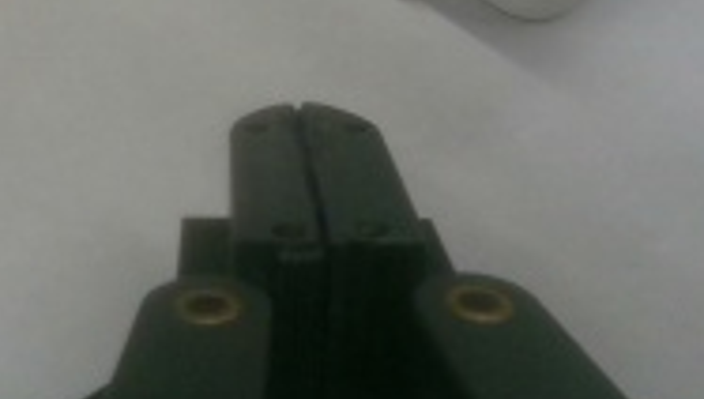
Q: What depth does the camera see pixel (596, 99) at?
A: Approximately 6.7 in.
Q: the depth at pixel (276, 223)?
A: 3.4 in or so.
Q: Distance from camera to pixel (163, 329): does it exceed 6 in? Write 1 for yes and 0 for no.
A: 0
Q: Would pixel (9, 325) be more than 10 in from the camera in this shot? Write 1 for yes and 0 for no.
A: 0
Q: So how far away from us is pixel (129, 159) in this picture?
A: The depth is 5.8 in.
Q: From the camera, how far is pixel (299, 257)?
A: Somewhere near 3.2 in.
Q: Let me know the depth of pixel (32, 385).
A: Maybe 5.1 in.
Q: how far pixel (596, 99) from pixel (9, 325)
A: About 4.7 in.
